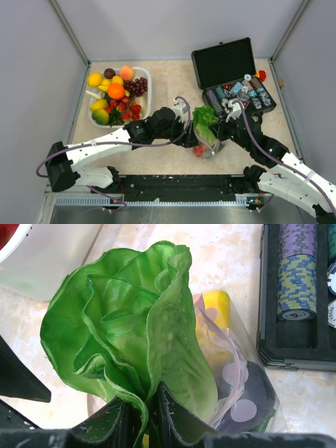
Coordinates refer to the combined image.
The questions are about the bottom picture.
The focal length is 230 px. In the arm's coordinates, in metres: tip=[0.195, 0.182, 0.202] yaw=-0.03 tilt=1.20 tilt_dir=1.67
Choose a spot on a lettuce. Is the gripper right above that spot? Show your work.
Lettuce: at (139, 330)
Where the gripper would land: (146, 385)
Gap right in the image ≈ 0.008 m, after correcting for the viewing angle (in raw pixels, the point is left of the landing spot)
Gap up in the image ≈ 0.023 m
Image right, in the arm's axes = (cos(yaw), sin(yaw)) = (cos(-0.03), sin(-0.03)) = (1.000, -0.030)
Image up, in the arm's axes = (-sin(yaw), cos(yaw)) = (0.030, 1.000)
Move = gap right × image right + gap up × image up = 0.008 × (1.000, -0.030) + 0.023 × (0.030, 1.000) = (0.009, 0.023) m
Goal = tip + move = (0.195, 0.182) + (0.009, 0.023) = (0.204, 0.205) m
Length of the move = √(0.009² + 0.023²) = 0.025 m
Lined up (within 0.02 m)? 0.025 ≥ 0.02, so no
